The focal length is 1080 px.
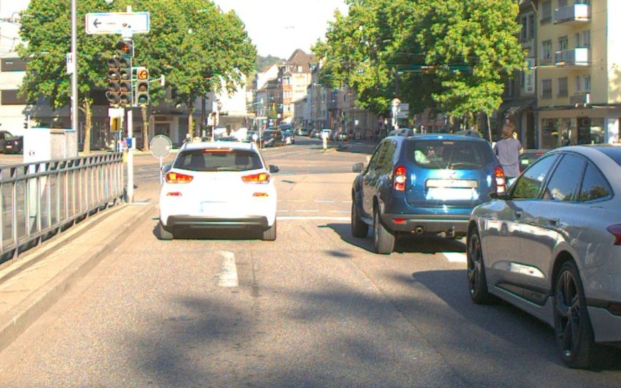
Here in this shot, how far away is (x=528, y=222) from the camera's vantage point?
882cm

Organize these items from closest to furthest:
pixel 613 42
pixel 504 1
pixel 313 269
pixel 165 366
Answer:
pixel 165 366, pixel 313 269, pixel 613 42, pixel 504 1

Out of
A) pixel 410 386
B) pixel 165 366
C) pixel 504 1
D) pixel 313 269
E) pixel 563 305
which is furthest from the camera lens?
pixel 504 1

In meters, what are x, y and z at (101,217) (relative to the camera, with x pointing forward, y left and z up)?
(17.89, 3.48, -0.38)

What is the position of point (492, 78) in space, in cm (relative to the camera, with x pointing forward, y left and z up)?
(7731, -1289, 788)

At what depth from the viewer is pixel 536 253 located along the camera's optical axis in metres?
8.57

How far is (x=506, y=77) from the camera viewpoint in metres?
77.0

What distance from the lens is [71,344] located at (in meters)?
8.11

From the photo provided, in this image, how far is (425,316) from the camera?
959 cm

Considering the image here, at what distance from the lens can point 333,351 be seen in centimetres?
799

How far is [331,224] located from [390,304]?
9.56m

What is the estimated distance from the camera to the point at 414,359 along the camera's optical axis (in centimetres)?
768

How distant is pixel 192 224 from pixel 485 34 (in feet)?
201

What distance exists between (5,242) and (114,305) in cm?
171

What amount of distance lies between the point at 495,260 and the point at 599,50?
207 feet

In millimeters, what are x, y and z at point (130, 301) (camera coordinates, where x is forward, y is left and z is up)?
(10263, 1707, -977)

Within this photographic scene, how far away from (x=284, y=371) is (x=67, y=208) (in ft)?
28.1

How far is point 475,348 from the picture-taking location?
808 cm

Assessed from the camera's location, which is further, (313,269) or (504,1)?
(504,1)

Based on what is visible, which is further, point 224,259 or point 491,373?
point 224,259

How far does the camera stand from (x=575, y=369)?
7.28 m

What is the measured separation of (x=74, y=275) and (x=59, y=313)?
1.61m
